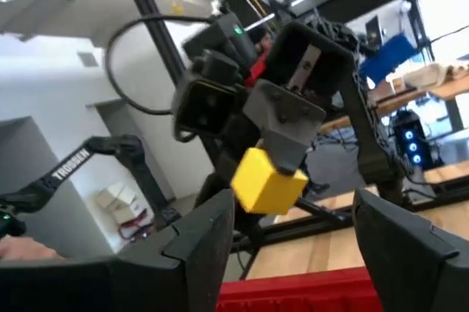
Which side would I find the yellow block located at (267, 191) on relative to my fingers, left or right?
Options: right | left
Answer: left
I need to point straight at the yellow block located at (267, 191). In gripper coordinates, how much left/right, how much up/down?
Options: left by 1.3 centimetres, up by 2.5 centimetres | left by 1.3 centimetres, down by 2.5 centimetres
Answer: left by 1.3 centimetres, down by 2.5 centimetres
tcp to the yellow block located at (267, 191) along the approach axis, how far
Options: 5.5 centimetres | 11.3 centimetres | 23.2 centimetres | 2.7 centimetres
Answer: 5.5 centimetres
